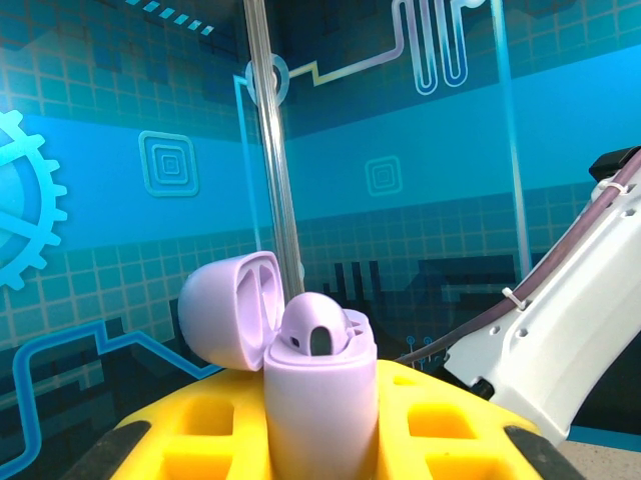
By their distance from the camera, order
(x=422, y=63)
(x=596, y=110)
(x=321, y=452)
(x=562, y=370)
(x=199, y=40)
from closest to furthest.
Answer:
1. (x=321, y=452)
2. (x=562, y=370)
3. (x=596, y=110)
4. (x=422, y=63)
5. (x=199, y=40)

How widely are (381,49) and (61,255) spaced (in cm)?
66.2

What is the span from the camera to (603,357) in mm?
218

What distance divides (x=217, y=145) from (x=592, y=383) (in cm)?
73.8

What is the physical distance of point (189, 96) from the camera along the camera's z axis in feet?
2.46

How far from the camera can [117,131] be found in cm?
62.3

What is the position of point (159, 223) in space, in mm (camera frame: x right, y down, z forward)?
(-277, -28, 672)

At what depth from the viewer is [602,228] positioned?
230 mm

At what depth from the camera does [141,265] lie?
0.64 metres

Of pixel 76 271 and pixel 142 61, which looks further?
pixel 142 61

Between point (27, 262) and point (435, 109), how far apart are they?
2.272ft

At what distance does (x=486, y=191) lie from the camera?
0.70 m

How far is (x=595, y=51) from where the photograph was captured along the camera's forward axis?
23.17 inches

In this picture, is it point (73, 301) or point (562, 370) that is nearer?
point (562, 370)

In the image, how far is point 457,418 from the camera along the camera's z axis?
2.58 inches

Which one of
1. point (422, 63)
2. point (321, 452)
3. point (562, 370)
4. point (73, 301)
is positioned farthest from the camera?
point (422, 63)

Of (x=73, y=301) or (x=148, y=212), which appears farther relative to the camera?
(x=148, y=212)

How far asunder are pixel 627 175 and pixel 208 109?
2.373 feet

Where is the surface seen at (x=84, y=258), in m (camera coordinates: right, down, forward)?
(-0.344, 0.028, 0.564)

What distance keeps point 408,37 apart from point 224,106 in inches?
15.46

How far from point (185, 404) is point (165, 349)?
65.7 centimetres

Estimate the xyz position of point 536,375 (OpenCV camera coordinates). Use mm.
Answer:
(119, 75, 213)

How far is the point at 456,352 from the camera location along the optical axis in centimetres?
25.7
